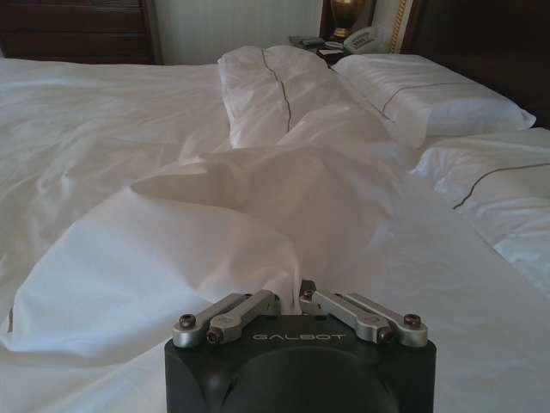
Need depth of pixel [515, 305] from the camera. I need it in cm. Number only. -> 56.9
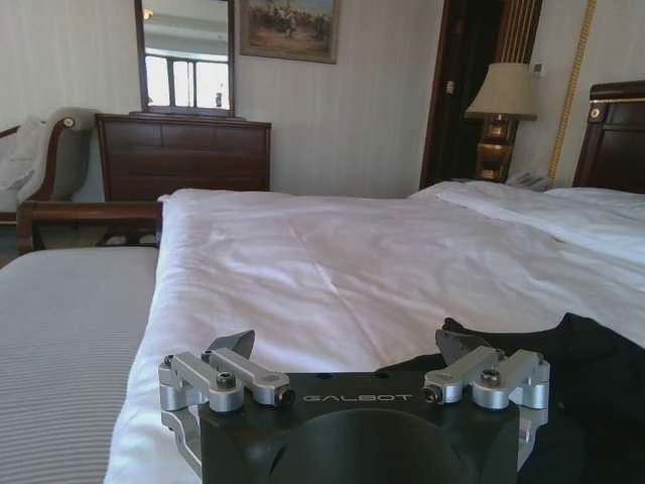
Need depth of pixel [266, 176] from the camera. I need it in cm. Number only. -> 298.8
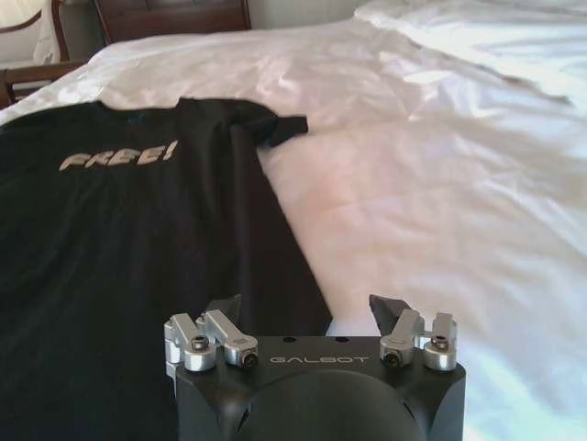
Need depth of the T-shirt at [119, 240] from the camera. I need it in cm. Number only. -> 34.7
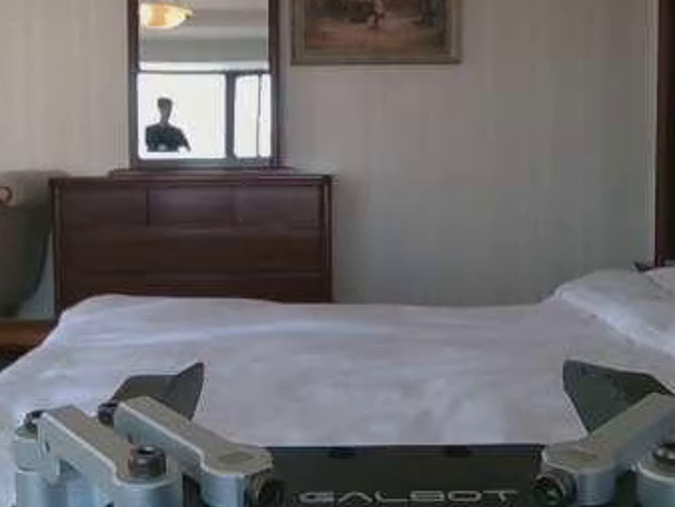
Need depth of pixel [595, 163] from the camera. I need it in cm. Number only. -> 371.8
